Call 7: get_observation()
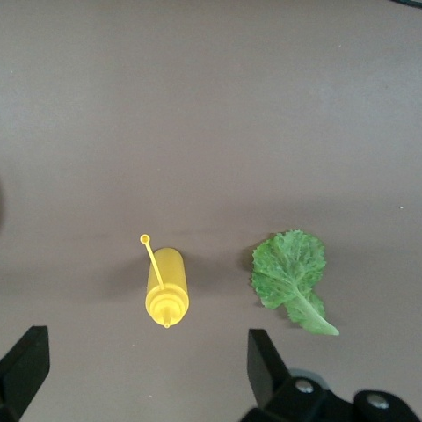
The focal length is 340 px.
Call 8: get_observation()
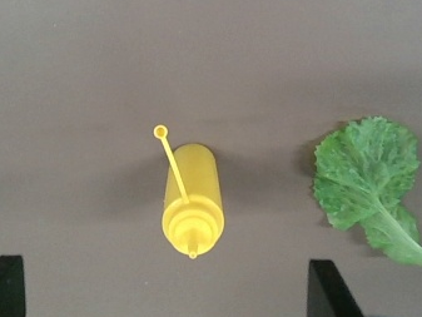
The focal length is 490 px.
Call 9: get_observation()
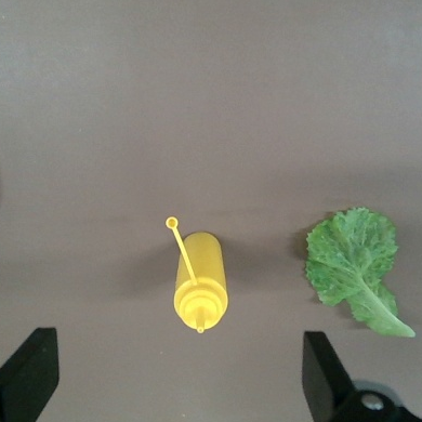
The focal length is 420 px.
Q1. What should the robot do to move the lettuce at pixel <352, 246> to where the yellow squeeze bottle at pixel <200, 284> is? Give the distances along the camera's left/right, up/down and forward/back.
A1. 175 millimetres left, 16 millimetres down, 125 millimetres back

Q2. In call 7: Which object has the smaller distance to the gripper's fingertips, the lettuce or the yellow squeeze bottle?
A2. the yellow squeeze bottle

